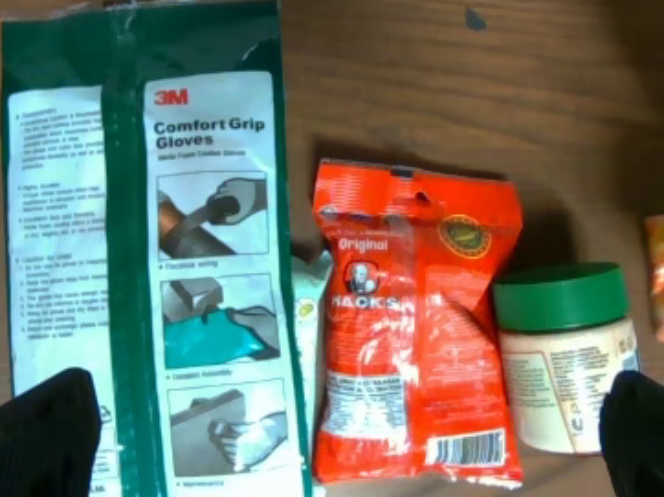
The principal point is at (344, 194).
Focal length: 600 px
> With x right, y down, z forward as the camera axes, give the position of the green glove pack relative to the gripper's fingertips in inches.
(-3.7, -3.4, 7.3)
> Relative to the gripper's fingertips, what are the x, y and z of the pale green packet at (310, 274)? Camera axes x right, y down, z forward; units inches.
(-0.6, 0.2, 7.7)
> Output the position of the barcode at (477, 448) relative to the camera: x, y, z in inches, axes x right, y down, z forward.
(2.6, 5.0, 11.7)
